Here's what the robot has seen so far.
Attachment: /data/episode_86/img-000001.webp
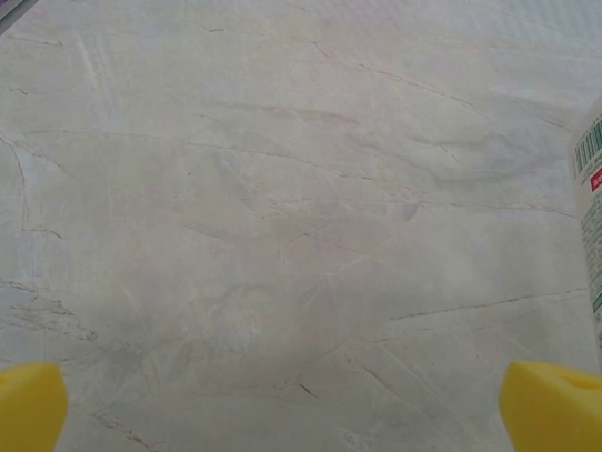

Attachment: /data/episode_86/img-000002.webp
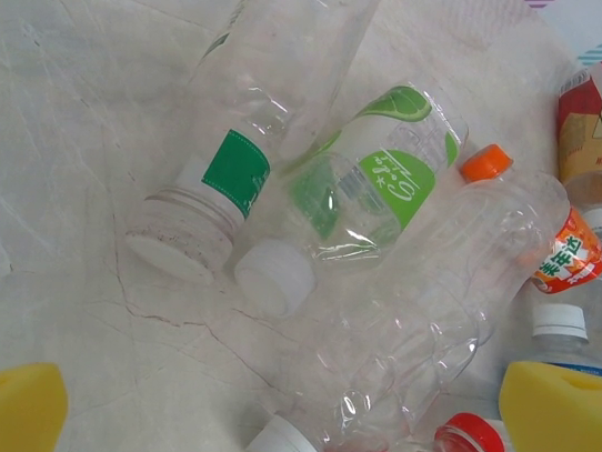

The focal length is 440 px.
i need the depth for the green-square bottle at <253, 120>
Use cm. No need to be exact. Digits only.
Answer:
18
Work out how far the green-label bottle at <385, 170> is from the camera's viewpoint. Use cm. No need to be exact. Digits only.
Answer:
21
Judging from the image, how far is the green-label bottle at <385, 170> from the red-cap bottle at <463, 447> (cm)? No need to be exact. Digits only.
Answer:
15
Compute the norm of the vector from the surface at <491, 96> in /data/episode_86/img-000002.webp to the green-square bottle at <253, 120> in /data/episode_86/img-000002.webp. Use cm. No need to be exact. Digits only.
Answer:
30
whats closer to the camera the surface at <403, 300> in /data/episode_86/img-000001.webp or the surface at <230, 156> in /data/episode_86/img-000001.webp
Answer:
surface at <403, 300> in /data/episode_86/img-000001.webp
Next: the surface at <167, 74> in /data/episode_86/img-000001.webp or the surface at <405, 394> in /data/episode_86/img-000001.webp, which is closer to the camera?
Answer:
surface at <405, 394> in /data/episode_86/img-000001.webp
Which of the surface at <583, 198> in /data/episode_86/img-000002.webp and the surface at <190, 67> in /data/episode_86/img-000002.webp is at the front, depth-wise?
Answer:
surface at <190, 67> in /data/episode_86/img-000002.webp
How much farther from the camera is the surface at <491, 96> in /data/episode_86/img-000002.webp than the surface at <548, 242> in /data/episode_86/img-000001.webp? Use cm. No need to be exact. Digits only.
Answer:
21
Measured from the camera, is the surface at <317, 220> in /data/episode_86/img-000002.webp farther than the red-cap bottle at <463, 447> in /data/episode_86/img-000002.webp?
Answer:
no
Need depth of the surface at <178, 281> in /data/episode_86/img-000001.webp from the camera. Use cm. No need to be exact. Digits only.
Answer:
16
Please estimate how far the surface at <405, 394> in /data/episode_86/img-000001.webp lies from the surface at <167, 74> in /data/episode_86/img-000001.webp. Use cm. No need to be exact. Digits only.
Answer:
20
